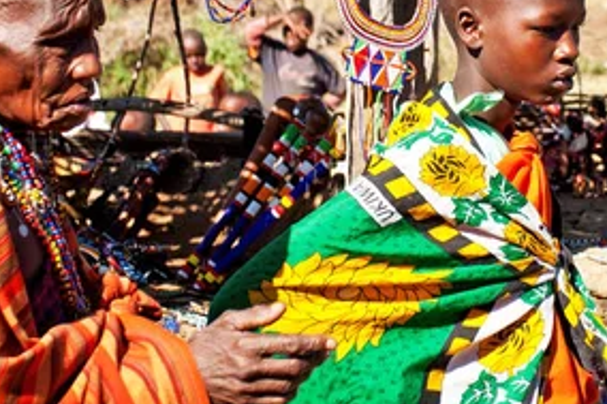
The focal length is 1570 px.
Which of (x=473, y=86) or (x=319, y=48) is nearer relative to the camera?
(x=473, y=86)

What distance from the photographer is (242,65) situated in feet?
62.3

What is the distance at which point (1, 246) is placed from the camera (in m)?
2.43

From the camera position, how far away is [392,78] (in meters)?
6.77

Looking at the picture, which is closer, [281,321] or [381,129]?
[281,321]

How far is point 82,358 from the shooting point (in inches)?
98.8

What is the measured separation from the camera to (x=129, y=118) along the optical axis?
11989 millimetres

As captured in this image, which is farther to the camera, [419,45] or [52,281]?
[419,45]

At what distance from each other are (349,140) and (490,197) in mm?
3907

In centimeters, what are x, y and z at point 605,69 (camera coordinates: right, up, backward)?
(427, 188, -2199)

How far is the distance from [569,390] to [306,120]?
170 inches

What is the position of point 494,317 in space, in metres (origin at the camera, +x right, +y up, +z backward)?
(0.39, -0.23, -3.15)

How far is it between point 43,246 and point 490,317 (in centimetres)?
94

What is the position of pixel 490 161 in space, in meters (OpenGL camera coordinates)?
(0.39, 0.09, -3.28)

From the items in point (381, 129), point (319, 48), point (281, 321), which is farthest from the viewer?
point (319, 48)

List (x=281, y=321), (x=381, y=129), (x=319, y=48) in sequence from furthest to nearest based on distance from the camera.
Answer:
(x=319, y=48) > (x=381, y=129) > (x=281, y=321)

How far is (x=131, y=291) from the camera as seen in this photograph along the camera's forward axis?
3.08m

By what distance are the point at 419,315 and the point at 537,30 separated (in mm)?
705

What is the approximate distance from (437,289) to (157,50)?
52.3 ft

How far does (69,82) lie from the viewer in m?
2.62

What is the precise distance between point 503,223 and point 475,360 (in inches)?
11.2

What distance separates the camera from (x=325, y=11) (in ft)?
63.6

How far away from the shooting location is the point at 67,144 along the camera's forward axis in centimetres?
919
